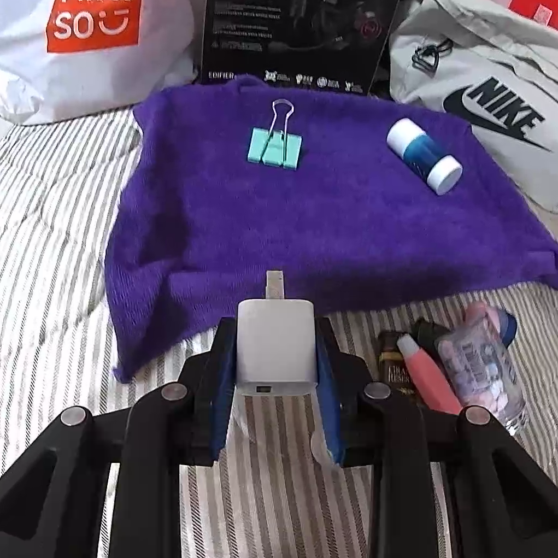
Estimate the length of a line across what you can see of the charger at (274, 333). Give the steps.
Physical span ≈ 2.4 cm
Edges: (237, 333), (314, 333)
Apparent span = 314 − 237 = 77 px
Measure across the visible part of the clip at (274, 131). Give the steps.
Physical span ≈ 3.9 cm
Edges: (255, 128), (301, 137)
Apparent span = √((301 − 255)² + (137 − 128)²) = 47 px
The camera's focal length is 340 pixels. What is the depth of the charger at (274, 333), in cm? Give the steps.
Distance from the camera = focal length × physical span ÷ apparent span = 340 × 2.4 ÷ 77 = 10.6 cm
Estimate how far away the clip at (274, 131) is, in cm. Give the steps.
Distance from the camera = focal length × physical span ÷ apparent span = 340 × 3.9 ÷ 47 = 28.2 cm
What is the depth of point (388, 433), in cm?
6.1
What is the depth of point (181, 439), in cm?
6.5
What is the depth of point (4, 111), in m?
0.26
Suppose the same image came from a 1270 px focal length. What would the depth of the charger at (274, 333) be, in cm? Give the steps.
Distance from the camera = focal length × physical span ÷ apparent span = 1270 × 2.4 ÷ 77 = 39.6 cm
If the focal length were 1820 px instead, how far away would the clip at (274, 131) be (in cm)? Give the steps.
Distance from the camera = focal length × physical span ÷ apparent span = 1820 × 3.9 ÷ 47 = 151.0 cm
